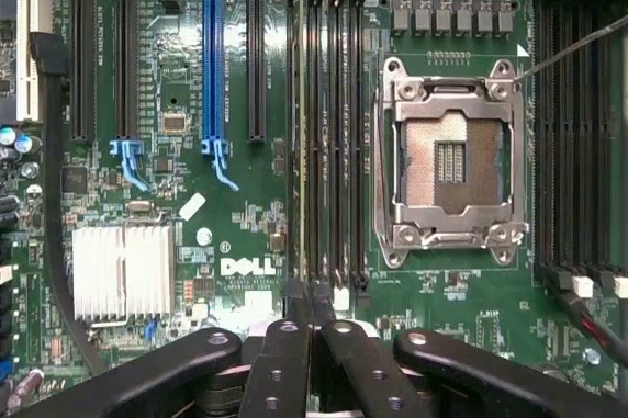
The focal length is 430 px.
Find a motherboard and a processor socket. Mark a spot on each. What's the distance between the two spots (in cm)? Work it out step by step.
Motherboard: at (246, 89), depth ≈ 20.9 cm
Processor socket: at (449, 133), depth ≈ 21.1 cm
Offset in the image plane ≈ 10.1 cm
Depth offset = 21.1 - 20.9 = 0.2 cm
Total distance = √(offset in the image plane² + depth offset²) = √(10.1² + 0.2²) = 10.1 cm
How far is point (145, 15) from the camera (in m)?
0.207
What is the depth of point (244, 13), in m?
0.209
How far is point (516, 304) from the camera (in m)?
0.216
